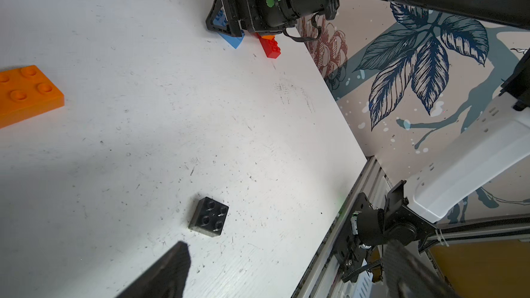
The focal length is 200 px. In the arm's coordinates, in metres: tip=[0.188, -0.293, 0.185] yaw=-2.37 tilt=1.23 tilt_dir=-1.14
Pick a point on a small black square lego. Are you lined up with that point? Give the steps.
Small black square lego: pixel (210, 215)
Where the gripper would land, going straight down: (166, 270)
Gap right in the picture ~ 0.025 m
Gap up in the picture ~ 0.051 m
Picture right, in the arm's axes = (cos(yaw), sin(yaw)) = (cos(-2.37), sin(-2.37)) = (-0.717, -0.697)
Picture up, in the arm's axes = (-sin(yaw), cos(yaw)) = (0.697, -0.717)
Move = gap right * picture right + gap up * picture up = 0.025 * (-0.717, -0.697) + 0.051 * (0.697, -0.717) = (0.018, -0.054) m
New position = tip + move = (0.188, -0.293) + (0.018, -0.054) = (0.206, -0.347) m
Distance to move = sqrt(0.018**2 + (-0.054)**2) = 0.057 m
Lined up (within 0.02 m)? 0.057 >= 0.02, so no
